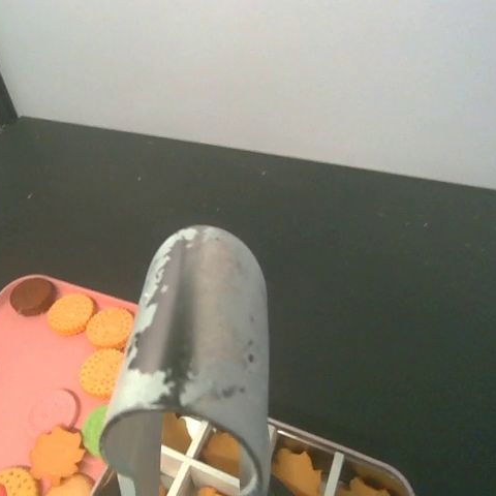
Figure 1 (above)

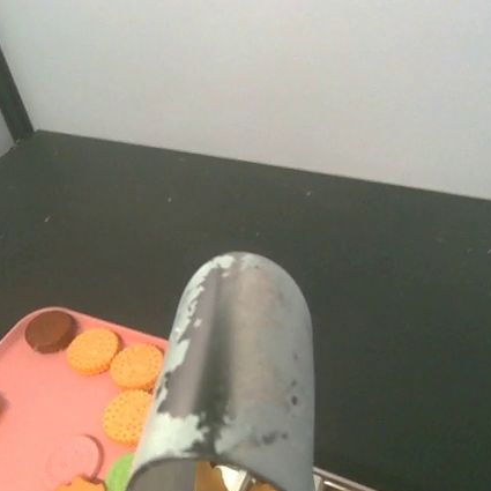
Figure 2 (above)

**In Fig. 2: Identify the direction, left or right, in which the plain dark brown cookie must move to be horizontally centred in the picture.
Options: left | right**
right

